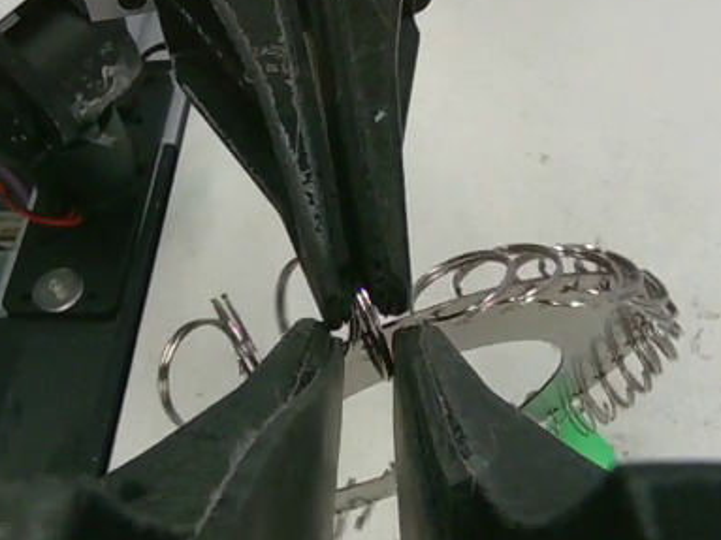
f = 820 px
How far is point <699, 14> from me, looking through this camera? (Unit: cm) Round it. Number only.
60
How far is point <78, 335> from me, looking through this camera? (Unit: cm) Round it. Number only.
48
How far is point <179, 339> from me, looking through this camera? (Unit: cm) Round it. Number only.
47
